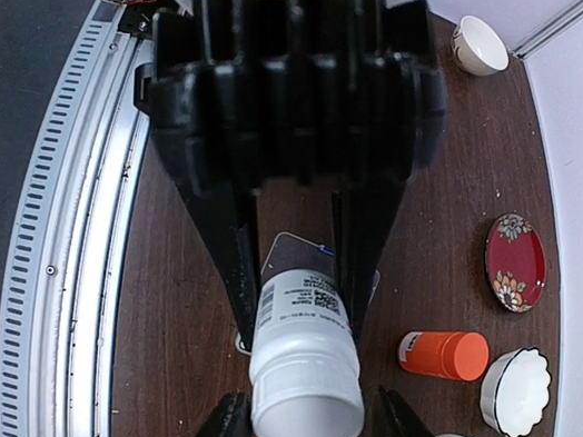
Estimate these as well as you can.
### Sideways and up-down adjustment to point the claw at the white bottle at 304,371? In cm, please. Format: JSON Count right and down as positive.
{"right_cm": -0.2, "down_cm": -1.4}

### Along the direction of approach, how far does the orange bottle at 447,355 lie ahead of the tips? In cm, please. Format: JSON
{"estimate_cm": 19.3}

### How much lateral travel brings the tool tip in line with the orange bottle at 447,355? In cm, please. Format: JSON Use signs: + is right.
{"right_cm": 14.1}

